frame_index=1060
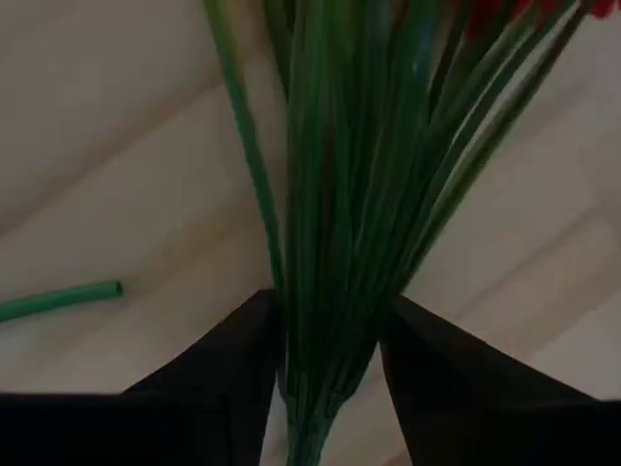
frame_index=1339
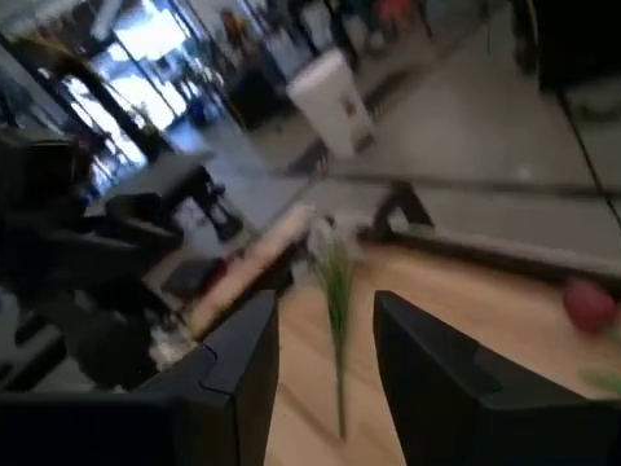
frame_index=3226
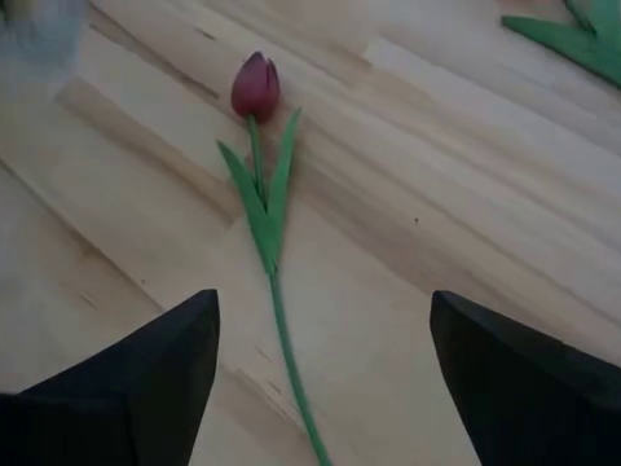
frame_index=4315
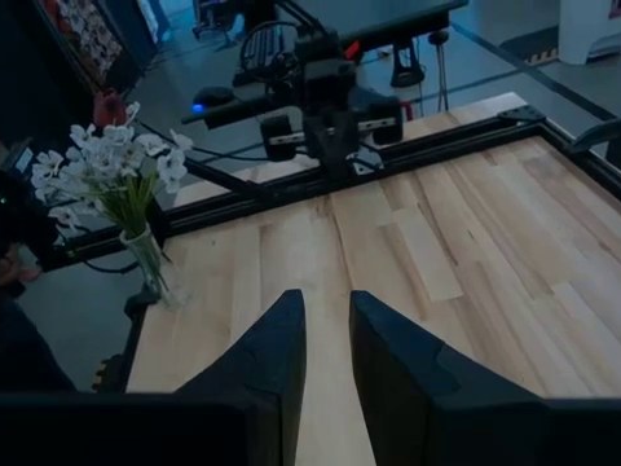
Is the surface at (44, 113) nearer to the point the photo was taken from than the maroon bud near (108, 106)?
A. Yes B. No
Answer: B. No
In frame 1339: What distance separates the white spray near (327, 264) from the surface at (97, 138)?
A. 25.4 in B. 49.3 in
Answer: A. 25.4 in
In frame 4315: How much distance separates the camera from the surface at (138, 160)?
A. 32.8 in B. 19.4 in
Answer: B. 19.4 in
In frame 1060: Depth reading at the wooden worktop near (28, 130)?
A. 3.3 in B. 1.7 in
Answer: A. 3.3 in
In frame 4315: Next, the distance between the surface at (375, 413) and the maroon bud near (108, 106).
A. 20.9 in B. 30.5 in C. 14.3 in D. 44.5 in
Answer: A. 20.9 in
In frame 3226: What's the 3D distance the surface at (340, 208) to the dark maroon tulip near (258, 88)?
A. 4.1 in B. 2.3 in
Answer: A. 4.1 in
